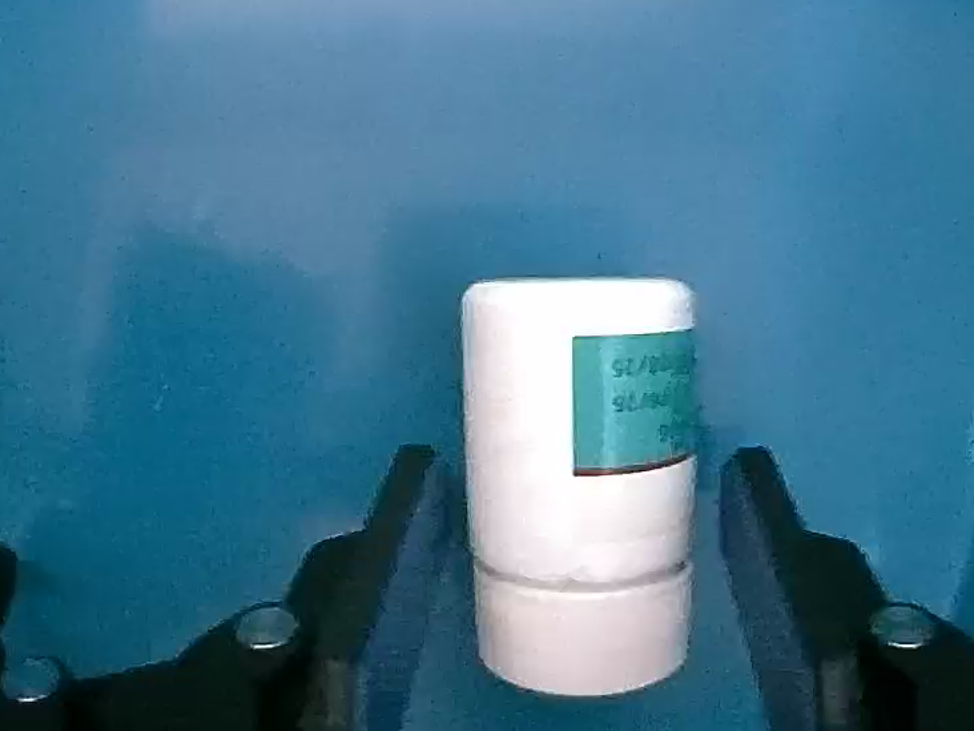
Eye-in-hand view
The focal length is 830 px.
the small white bottle near (575, 370) breadth (millimetres): 29
camera depth of the small white bottle near (575, 370) (millimetres): 98
